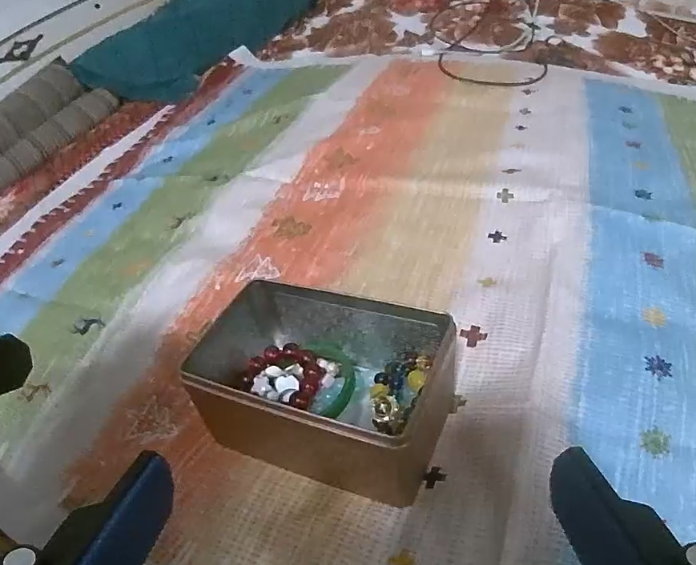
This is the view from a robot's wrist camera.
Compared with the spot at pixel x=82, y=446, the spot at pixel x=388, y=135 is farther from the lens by 279 mm.
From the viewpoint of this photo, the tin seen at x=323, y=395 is 311 mm away.
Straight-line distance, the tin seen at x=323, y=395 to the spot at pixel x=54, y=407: 221 mm.
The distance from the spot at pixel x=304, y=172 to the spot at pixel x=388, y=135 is 117 mm.
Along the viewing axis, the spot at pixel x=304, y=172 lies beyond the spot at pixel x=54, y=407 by 208 mm.
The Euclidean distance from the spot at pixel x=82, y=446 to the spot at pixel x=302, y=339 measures 179 mm.
